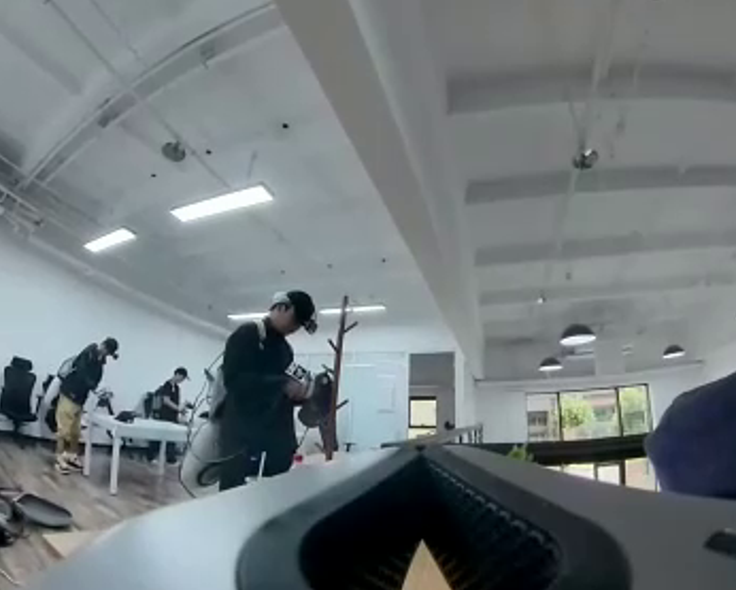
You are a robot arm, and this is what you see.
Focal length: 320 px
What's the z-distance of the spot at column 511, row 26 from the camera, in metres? 1.780 m
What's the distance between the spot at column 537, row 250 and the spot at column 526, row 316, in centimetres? 187.5 cm
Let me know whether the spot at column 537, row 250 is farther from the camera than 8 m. no
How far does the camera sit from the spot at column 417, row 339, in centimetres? 582.1 cm
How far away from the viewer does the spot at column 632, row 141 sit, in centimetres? 234.8 cm
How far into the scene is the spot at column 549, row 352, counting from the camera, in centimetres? 572.0 cm
